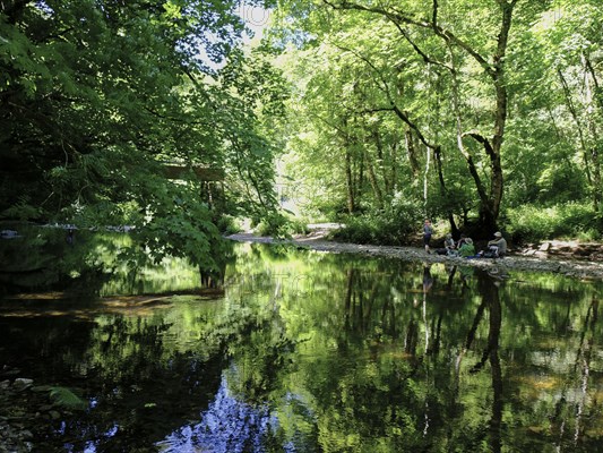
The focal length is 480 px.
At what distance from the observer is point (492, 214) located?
67.6ft

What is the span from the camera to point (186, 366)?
7.05 meters

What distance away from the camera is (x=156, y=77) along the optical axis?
6.85 metres

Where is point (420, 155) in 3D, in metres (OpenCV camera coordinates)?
(8.21, -4.88, 32.63)

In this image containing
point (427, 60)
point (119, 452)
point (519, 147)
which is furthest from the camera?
point (519, 147)

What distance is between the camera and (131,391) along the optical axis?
19.9 ft

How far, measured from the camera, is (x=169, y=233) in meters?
6.37

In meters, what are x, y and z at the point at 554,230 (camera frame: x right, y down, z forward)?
(11.34, 0.18, 21.00)

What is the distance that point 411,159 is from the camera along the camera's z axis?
2666cm

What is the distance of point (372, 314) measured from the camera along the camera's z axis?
10498 mm

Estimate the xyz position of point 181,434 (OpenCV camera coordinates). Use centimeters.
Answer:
(-124, 215, 495)

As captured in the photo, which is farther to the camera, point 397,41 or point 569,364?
point 397,41

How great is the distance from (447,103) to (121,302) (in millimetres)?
19101

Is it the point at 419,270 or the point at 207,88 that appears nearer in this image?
the point at 207,88

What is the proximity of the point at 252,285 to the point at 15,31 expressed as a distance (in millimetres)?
10778

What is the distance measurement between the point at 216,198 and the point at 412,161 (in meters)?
20.4

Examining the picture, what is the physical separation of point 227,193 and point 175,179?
0.91m

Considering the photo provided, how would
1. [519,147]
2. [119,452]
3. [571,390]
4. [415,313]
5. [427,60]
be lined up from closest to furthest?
[119,452] → [571,390] → [415,313] → [427,60] → [519,147]

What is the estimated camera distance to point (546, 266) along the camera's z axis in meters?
16.8

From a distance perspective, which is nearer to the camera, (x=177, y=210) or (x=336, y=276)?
(x=177, y=210)

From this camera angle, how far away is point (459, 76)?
24.1 m

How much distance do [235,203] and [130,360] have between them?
115 inches

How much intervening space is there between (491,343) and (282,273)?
1028 cm
